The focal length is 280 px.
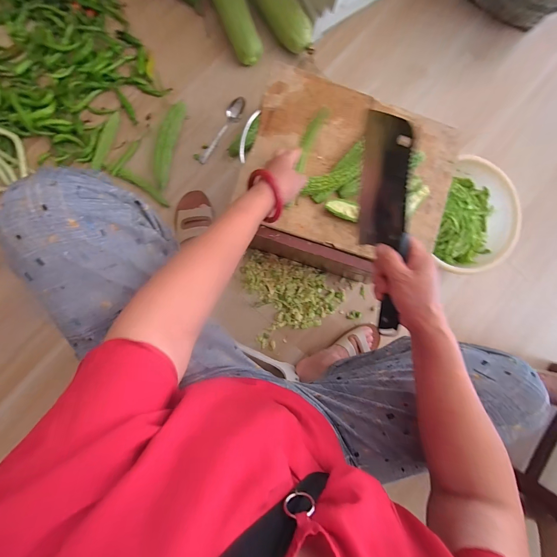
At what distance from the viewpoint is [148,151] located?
2.313 feet

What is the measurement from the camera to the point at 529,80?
82.5cm

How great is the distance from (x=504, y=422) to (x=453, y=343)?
0.152 m

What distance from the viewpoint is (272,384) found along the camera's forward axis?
15.25 inches

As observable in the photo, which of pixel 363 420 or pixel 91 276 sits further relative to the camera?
pixel 363 420

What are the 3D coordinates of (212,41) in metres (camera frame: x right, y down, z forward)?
(-0.172, -0.617, 0.735)

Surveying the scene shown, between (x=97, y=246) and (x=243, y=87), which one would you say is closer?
(x=97, y=246)

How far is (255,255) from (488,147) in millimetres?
754

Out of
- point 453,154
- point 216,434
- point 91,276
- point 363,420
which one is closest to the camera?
point 216,434

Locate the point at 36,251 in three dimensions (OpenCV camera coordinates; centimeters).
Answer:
(-23.8, -2.7, 27.7)

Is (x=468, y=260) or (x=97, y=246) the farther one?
(x=468, y=260)

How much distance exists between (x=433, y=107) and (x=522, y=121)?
11.12 inches

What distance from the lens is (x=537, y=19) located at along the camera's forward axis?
2.560 ft

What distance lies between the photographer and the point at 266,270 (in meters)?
0.727

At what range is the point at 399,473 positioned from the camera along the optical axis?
40.4 cm

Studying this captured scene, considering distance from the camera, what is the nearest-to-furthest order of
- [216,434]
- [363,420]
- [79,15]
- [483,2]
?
1. [216,434]
2. [363,420]
3. [79,15]
4. [483,2]

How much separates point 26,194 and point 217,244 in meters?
0.185

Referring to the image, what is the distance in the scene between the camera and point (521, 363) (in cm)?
39.0

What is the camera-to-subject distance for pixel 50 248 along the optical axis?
279 millimetres

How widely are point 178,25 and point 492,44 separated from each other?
89.8 cm

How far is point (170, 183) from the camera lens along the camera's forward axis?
0.713 m

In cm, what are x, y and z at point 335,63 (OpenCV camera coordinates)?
(15.3, -58.0, 76.4)

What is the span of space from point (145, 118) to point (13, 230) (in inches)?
22.76
